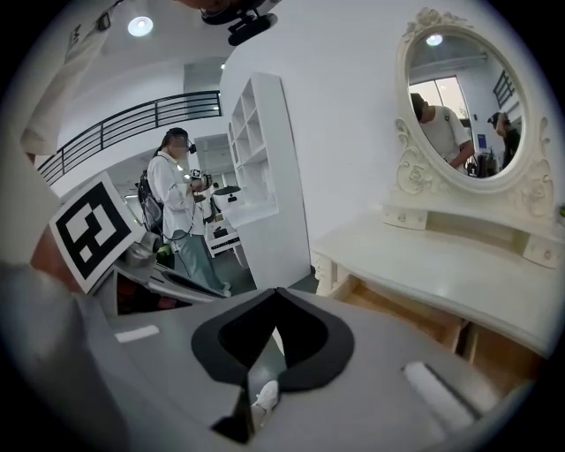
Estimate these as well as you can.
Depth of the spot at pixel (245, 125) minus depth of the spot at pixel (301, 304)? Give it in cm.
100.1 cm
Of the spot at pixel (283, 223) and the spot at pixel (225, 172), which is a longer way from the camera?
the spot at pixel (225, 172)
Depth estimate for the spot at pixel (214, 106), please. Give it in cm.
256.6 cm
